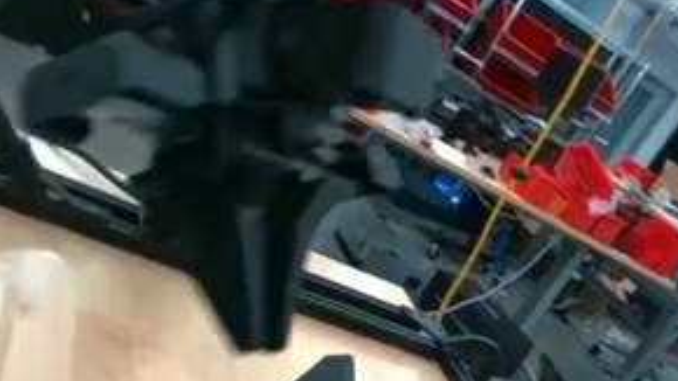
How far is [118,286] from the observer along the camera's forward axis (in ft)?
2.242

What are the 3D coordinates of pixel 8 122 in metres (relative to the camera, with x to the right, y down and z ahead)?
(-0.286, -0.057, 0.672)

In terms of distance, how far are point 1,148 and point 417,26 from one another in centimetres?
50.4

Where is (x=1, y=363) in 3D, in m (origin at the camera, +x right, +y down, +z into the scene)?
(-0.230, 0.118, 0.514)

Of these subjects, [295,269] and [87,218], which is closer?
[295,269]

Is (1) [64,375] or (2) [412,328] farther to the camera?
(2) [412,328]

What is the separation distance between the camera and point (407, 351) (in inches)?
34.89

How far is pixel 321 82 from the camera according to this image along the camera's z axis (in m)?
0.287

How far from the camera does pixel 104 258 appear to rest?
2.334 feet

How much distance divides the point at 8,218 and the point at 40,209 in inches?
1.33

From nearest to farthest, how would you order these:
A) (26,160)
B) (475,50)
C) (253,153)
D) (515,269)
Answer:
1. (253,153)
2. (26,160)
3. (515,269)
4. (475,50)

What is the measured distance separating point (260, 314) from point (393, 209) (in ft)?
11.167

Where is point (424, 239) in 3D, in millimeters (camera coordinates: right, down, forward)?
(443, 258, 3891)

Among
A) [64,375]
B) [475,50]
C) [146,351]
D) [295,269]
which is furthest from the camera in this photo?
[475,50]

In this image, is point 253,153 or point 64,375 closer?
point 253,153

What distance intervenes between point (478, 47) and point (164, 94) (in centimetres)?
498.3

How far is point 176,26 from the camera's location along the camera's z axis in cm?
30.3

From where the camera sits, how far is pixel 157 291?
71.0cm

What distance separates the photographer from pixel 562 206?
10.215 feet

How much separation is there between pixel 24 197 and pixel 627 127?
535.2 cm

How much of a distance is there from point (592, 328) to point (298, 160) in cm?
460.1

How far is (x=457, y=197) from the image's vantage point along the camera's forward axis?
378.4cm

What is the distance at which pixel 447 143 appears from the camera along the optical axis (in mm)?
3025
